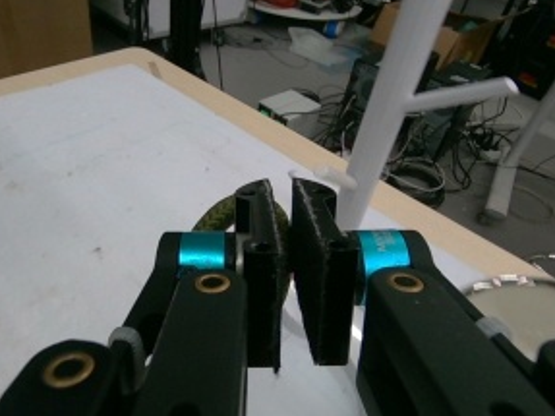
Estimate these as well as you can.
**How much farther from the viewer is the point at (296, 72) than the white peg stand @ (397, 93)? Roughly is fine.**
204 cm

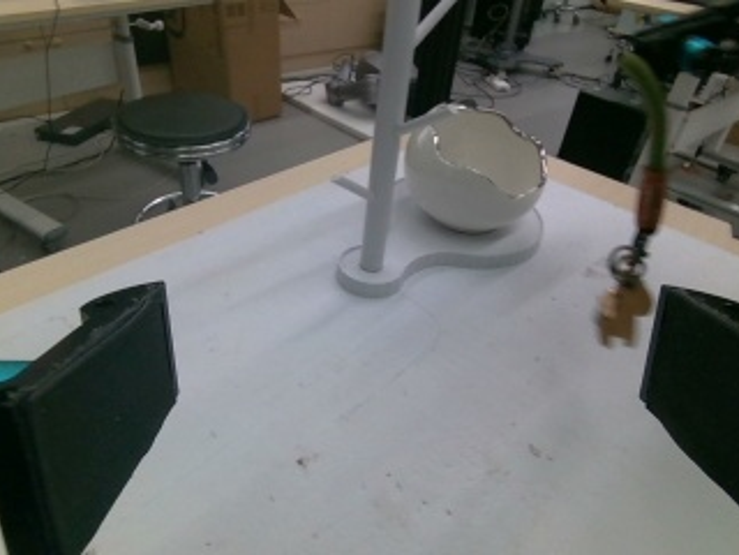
**How much farther from the viewer is the point at (620, 158) than the white peg stand @ (389, 128)? Roughly is fine.**
172 cm

